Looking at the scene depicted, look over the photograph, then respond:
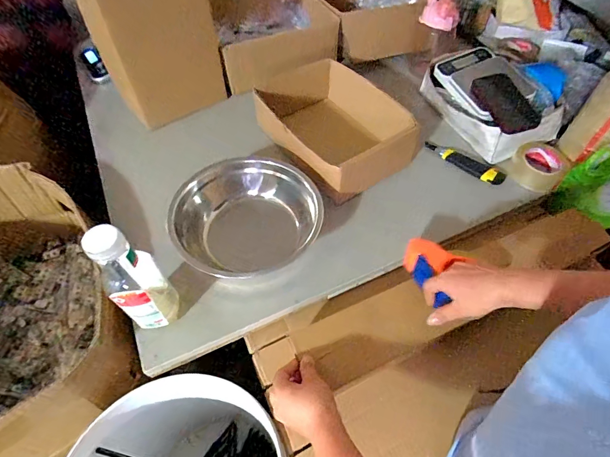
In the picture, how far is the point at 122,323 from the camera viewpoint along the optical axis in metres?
0.58

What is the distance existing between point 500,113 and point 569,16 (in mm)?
717

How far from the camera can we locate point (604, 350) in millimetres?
254

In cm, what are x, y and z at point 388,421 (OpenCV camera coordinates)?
(12.9, 29.5, 55.0)

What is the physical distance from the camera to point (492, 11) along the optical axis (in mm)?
1074

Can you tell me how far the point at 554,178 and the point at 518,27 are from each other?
596 mm

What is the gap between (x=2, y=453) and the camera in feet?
1.71

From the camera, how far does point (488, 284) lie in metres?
0.45

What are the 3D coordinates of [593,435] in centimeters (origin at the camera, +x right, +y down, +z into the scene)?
(18.2, 13.0, 21.6)

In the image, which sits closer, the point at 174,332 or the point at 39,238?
the point at 174,332

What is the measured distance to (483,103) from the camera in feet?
2.55

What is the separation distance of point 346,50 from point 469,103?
0.42m

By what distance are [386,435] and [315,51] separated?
916 mm

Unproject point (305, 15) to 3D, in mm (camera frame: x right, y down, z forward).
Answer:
(4, -629, 1083)

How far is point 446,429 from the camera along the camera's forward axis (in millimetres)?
532

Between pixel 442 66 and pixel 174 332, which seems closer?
pixel 174 332

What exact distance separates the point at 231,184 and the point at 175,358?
31.5cm

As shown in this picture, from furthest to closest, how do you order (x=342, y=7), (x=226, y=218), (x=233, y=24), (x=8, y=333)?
1. (x=342, y=7)
2. (x=233, y=24)
3. (x=8, y=333)
4. (x=226, y=218)

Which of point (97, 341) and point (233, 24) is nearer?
point (97, 341)

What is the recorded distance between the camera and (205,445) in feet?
2.73

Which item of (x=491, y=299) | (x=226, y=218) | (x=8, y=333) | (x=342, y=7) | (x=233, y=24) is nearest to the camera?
(x=491, y=299)

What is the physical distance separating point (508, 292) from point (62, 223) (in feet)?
3.04

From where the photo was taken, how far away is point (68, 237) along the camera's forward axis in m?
0.92
